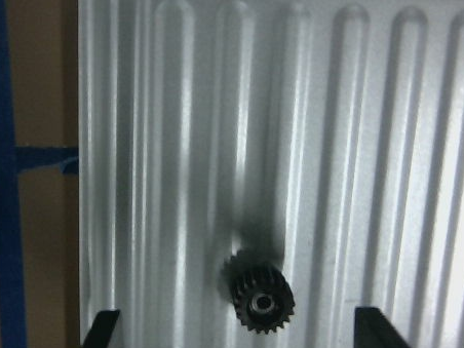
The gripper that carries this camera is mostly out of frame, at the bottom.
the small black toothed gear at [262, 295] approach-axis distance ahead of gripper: 0.4 inches
